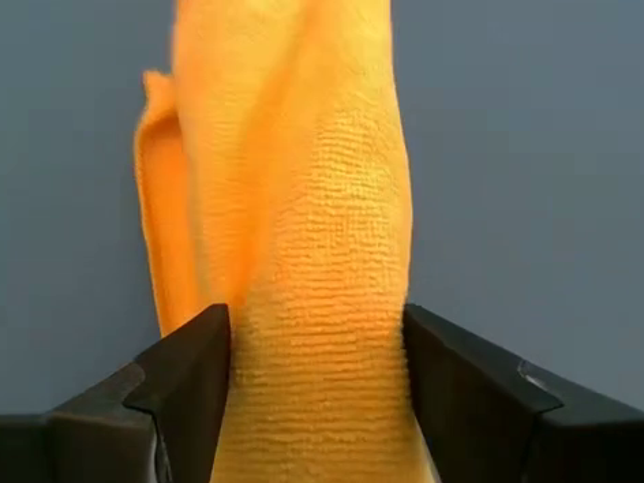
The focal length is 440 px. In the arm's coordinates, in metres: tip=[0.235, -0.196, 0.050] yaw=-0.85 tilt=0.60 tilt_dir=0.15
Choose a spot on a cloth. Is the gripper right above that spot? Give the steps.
Cloth: pixel (309, 205)
Spot straight below the gripper: (313, 326)
Offset right in the image: about -0.006 m
Offset up in the image: about 0.027 m
Image right, in the arm's axes = (cos(yaw), sin(yaw)) = (cos(-0.85), sin(-0.85)) = (0.660, -0.751)
Image up, in the arm's axes = (-sin(yaw), cos(yaw)) = (0.751, 0.660)
Move = offset right * image right + offset up * image up = -0.006 * (0.660, -0.751) + 0.027 * (0.751, 0.660) = (0.016, 0.022) m
New position = tip + move = (0.235, -0.196) + (0.016, 0.022) = (0.251, -0.174) m
Distance to move = sqrt(0.016^2 + 0.022^2) = 0.027 m
Lined up (within 0.02 m)? 0.027 >= 0.02, so no
